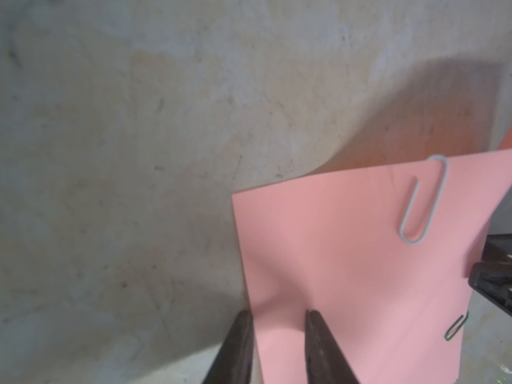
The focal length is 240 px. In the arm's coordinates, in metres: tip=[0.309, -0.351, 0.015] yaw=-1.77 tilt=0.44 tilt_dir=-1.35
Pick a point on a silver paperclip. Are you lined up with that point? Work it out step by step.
Silver paperclip: pixel (421, 202)
Spot straight below the gripper: (272, 318)
Gap right in the image ≈ 0.067 m
Gap up in the image ≈ 0.038 m
Image right, in the arm's axes = (cos(yaw), sin(yaw)) = (cos(-1.77), sin(-1.77)) = (-0.198, -0.980)
Image up, in the arm's axes = (-sin(yaw), cos(yaw)) = (0.980, -0.198)
Move = gap right · image right + gap up · image up = 0.067 · (-0.198, -0.980) + 0.038 · (0.980, -0.198) = (0.024, -0.073) m
New position = tip + move = (0.309, -0.351) + (0.024, -0.073) = (0.333, -0.424) m
Length of the move = √(0.024² + (-0.073)²) = 0.077 m
Lined up (within 0.02 m)? 0.077 ≥ 0.02, so no
